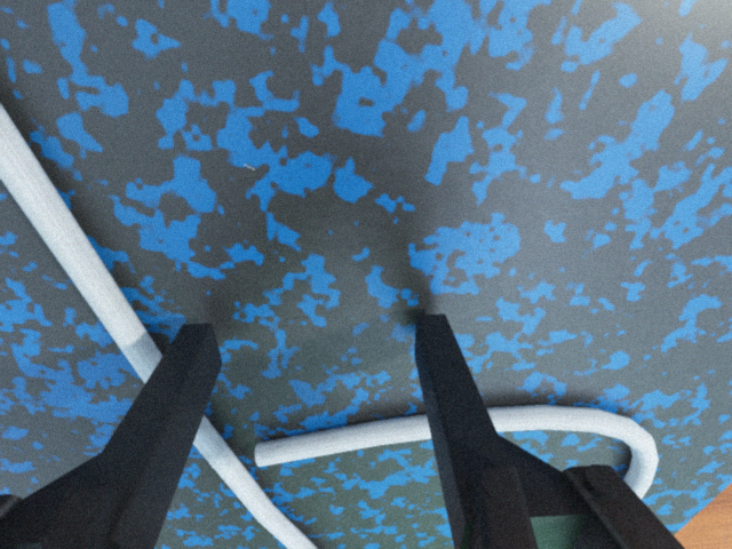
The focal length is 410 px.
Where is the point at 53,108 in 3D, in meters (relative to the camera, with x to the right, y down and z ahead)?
(-0.058, -0.031, 0.077)

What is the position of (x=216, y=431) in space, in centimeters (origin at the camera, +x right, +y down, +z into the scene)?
(-4.4, 4.7, 12.3)

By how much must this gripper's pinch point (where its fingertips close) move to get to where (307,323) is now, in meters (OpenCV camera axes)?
(-0.003, -0.004, 0.003)

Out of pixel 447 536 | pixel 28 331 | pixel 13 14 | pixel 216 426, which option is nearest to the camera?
pixel 13 14

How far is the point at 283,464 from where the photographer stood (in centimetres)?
13.5

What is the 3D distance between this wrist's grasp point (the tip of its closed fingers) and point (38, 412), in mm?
88

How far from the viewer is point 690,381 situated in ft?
0.391

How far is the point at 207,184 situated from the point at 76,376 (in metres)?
0.071

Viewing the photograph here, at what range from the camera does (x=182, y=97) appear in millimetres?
76

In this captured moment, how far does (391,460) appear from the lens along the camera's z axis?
0.135m

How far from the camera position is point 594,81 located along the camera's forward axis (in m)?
0.077

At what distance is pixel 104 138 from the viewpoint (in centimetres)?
8.0

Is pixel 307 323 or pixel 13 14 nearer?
pixel 13 14

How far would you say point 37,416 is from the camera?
0.120m

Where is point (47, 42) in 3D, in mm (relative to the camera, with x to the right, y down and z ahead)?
(-55, -40, 71)

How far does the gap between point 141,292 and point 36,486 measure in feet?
0.314

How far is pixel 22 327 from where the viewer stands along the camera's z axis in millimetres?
103

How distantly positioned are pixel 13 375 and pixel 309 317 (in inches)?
3.27

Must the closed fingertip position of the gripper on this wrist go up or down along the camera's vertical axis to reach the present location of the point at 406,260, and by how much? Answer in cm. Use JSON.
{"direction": "up", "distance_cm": 1.9}

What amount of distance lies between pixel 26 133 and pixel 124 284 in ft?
0.116

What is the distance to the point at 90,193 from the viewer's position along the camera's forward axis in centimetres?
8.6

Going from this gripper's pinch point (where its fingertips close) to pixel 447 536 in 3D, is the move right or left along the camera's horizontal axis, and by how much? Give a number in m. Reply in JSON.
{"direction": "right", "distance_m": 0.044}

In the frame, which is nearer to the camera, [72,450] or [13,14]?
[13,14]

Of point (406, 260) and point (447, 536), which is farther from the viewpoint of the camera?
point (447, 536)

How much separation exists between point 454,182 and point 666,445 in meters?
0.119

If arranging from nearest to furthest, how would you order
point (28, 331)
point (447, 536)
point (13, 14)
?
point (13, 14) < point (28, 331) < point (447, 536)

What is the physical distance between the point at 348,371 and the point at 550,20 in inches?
3.55
